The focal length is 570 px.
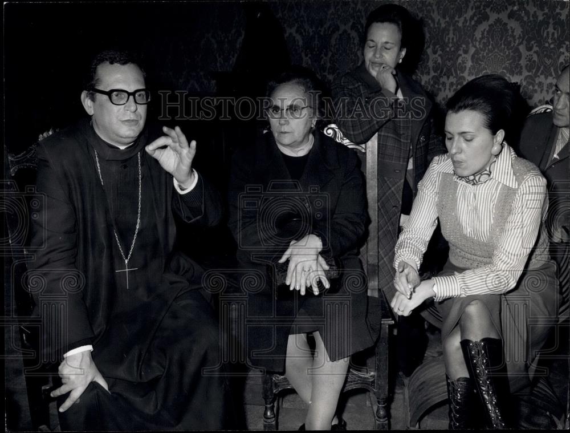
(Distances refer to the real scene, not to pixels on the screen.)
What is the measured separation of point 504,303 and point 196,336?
36.9 inches

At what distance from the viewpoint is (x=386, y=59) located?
6.82 ft

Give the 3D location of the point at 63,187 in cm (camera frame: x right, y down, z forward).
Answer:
(-64, -8, 164)

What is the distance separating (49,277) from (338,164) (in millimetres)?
966

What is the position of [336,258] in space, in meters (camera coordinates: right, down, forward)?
(0.17, 0.13, 1.84)

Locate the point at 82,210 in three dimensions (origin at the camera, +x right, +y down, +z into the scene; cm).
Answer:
(-59, -2, 166)

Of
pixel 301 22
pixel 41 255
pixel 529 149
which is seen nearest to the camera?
pixel 41 255

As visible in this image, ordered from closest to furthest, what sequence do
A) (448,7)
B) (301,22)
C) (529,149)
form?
(529,149) → (448,7) → (301,22)

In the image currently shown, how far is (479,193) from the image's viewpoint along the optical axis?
1.76m

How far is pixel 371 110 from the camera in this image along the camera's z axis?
2.05 metres

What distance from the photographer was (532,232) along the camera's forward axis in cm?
170

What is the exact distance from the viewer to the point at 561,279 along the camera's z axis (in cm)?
194

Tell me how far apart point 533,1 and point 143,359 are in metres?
2.50

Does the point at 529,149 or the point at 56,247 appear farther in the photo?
the point at 529,149

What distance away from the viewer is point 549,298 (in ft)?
5.95

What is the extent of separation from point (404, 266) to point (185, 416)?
31.2 inches

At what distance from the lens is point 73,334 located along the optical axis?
5.19 feet

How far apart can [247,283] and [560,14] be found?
2041 mm

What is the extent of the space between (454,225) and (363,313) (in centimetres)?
40

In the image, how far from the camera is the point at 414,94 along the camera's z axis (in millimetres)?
2123

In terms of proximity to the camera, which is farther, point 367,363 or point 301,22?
point 301,22

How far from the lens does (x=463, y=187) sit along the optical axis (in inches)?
70.5

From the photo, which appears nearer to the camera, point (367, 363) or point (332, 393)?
point (332, 393)
